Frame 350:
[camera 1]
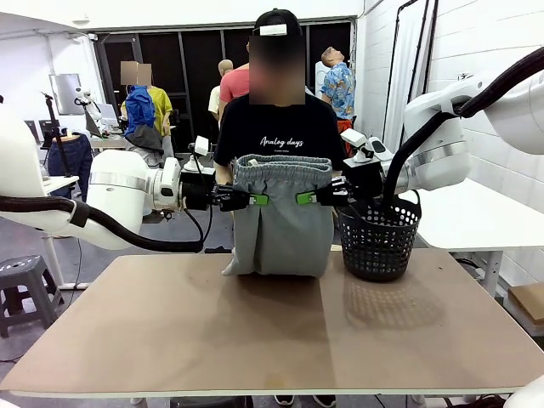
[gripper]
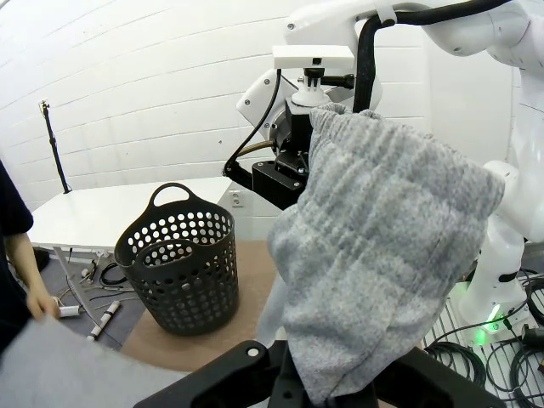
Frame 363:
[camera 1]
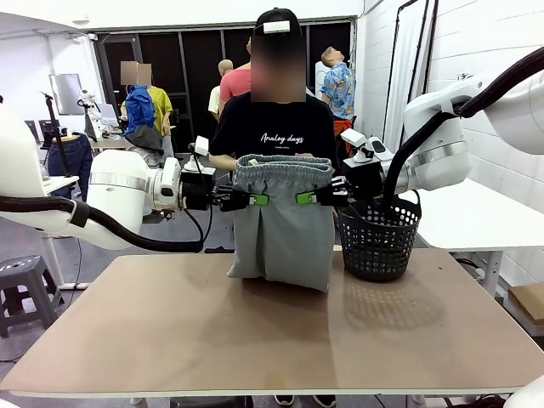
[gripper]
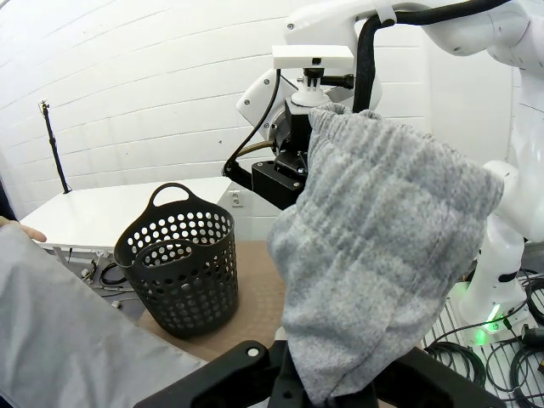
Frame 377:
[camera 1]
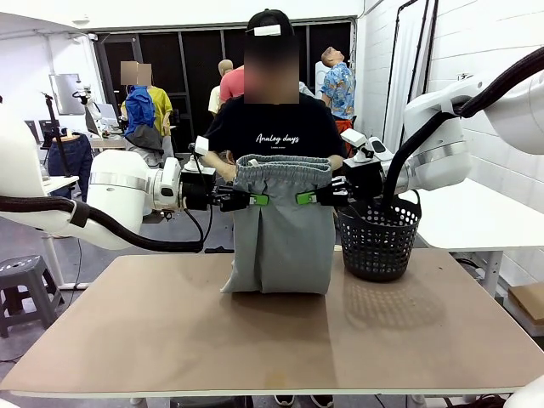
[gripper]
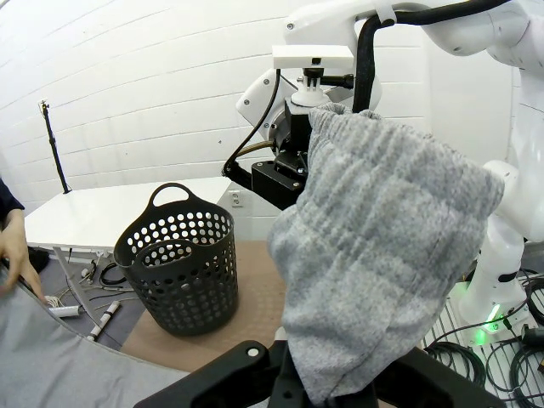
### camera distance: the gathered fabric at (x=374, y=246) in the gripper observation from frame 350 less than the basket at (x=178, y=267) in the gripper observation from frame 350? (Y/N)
Y

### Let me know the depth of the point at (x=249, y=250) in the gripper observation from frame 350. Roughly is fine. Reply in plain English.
The point at (x=249, y=250) in the gripper observation from frame 350 sits about 82 cm away.

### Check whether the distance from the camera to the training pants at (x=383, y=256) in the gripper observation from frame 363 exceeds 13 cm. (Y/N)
N

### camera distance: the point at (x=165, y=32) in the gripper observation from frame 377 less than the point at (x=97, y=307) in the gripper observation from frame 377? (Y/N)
Y

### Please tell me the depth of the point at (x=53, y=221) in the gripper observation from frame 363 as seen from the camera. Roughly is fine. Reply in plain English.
118 cm from the camera.

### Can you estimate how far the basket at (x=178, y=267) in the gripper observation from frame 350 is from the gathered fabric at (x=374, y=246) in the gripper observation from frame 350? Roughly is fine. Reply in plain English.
I get 43 cm.

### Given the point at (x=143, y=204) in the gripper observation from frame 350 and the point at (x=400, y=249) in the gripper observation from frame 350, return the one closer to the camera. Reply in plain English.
That's the point at (x=400, y=249) in the gripper observation from frame 350.

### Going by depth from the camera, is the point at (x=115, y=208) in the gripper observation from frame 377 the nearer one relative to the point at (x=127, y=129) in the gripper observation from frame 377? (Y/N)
Y

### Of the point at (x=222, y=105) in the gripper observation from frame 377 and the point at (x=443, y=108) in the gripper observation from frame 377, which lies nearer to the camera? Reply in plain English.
The point at (x=443, y=108) in the gripper observation from frame 377 is in front.

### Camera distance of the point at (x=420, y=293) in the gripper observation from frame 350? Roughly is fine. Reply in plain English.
Estimated at 7 cm.

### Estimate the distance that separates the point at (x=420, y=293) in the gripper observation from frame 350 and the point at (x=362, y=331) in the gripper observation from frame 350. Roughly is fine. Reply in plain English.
About 2 cm apart.

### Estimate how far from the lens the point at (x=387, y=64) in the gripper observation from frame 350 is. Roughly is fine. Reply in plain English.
Around 147 cm.

